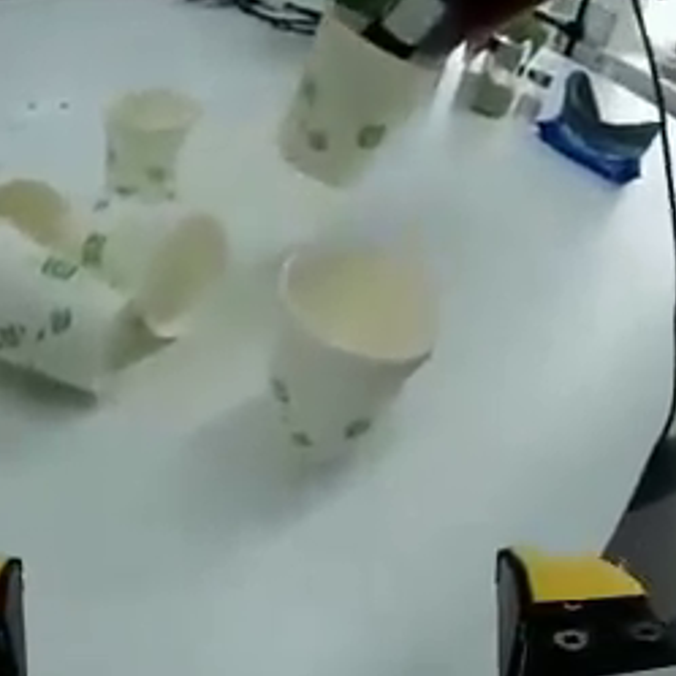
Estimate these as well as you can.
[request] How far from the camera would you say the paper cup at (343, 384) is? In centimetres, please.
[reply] 22.6 cm.
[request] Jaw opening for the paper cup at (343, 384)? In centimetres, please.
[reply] Close to 5.9 cm.
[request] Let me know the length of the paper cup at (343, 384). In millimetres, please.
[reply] I'd say 93 mm.
